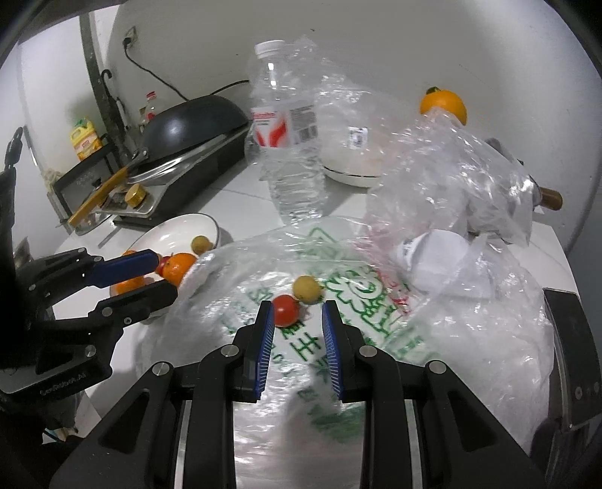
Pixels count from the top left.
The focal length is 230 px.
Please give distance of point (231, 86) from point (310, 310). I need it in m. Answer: roughly 0.650m
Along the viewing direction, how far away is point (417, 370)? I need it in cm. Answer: roughly 6.9cm
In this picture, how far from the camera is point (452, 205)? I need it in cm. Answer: roughly 15.6cm
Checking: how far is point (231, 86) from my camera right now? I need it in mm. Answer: roughly 537mm
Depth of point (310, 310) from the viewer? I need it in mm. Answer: roughly 206mm
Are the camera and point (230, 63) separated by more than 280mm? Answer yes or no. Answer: yes
